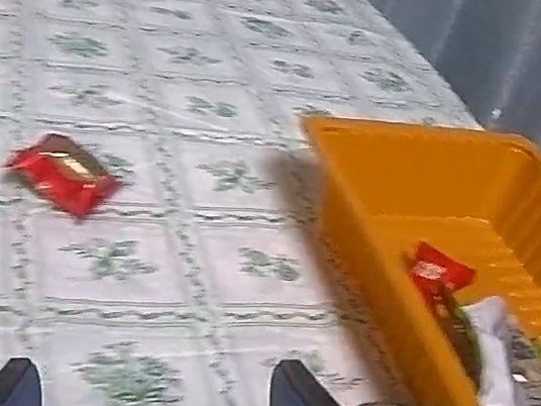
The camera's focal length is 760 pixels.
**A puck slides from the tray at x=482, y=197 horizontally toward the left border of the image. Will it go over the image's central vertical line?**
Yes.

**Which side of centre, left or right, is the only one the tray at x=482, y=197 is present in?**
Right.

